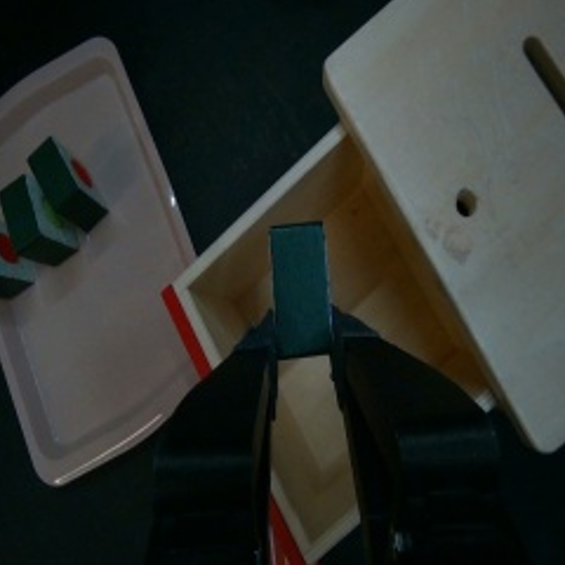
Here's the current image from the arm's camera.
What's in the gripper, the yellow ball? The gripper is holding a dark green rectangular block, not a yellow ball.
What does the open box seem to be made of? It seems to be made of light-coloured wood.
Which one is deeper in the image, the pink tray seen at (88, 293) or the drawer seen at (431, 210)? The pink tray.
please estimate depth for the point at (413, 342)
A rough figure will do. 237 mm.
From the viewpoint of this shot, is the point at (248, 309) under 100 mm away? No.
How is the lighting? Dim and shadowy.
What's the distance between the drawer seen at (431, 210) and the point at (76, 274)? A rough figure will do. 244 mm.
